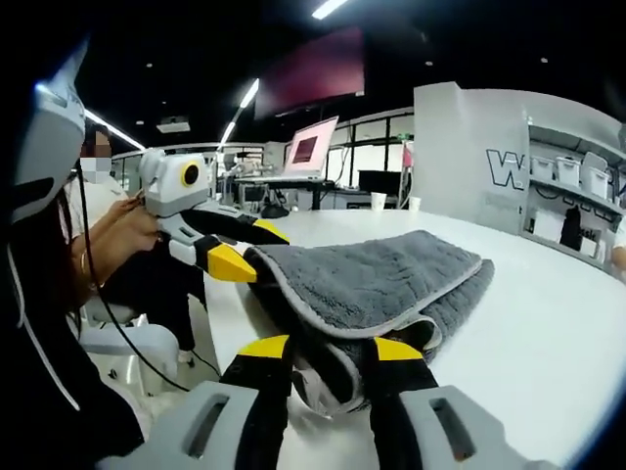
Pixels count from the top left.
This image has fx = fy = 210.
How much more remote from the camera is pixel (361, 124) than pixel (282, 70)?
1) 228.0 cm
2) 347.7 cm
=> 2
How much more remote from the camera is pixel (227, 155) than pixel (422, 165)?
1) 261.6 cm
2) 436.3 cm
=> 1
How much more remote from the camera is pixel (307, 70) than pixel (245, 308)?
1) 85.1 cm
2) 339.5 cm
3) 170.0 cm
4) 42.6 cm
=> 4
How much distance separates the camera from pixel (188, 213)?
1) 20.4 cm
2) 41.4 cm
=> 1
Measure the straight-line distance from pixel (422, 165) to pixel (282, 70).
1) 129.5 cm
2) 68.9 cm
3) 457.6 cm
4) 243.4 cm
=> 4
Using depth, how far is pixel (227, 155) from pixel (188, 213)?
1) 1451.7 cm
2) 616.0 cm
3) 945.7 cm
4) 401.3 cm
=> 2
